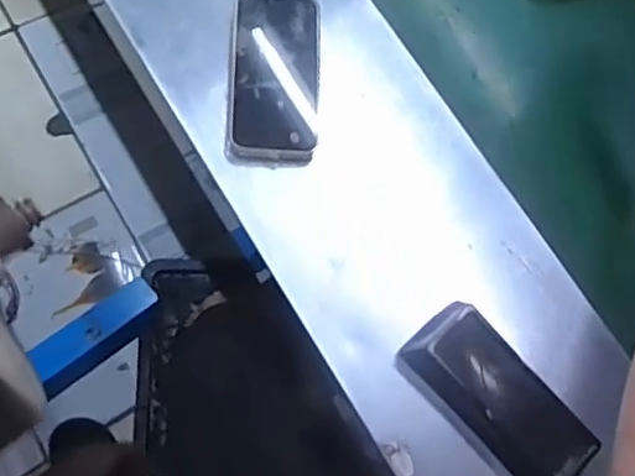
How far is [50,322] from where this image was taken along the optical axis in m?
1.290

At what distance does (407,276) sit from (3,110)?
1059 mm

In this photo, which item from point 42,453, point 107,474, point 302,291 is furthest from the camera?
point 42,453

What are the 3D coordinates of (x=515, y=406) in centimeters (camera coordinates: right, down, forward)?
(15.2, 12.9, 55.2)

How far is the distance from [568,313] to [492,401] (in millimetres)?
124

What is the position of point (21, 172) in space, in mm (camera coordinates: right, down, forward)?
(-565, -126, 1345)

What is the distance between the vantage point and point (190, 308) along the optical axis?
3.646 ft

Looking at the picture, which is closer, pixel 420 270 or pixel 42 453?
pixel 420 270

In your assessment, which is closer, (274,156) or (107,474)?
(107,474)

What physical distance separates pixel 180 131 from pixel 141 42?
0.308 feet

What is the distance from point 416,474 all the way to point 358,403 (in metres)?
0.071

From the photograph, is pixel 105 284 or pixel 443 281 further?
pixel 105 284

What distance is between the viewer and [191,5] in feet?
2.145

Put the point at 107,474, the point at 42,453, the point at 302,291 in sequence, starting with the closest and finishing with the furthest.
the point at 107,474
the point at 302,291
the point at 42,453

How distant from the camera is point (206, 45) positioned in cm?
64.2

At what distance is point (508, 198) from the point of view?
25.49 inches

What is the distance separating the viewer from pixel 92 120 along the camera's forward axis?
55.26 inches

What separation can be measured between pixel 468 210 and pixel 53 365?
21.94 inches

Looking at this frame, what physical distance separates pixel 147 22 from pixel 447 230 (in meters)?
0.338

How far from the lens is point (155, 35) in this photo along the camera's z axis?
64.7 cm

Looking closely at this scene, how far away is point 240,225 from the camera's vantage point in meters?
0.612

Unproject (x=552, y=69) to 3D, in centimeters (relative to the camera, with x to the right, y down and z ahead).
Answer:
(25.1, -18.0, 74.4)

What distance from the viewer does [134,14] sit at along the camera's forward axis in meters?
0.651
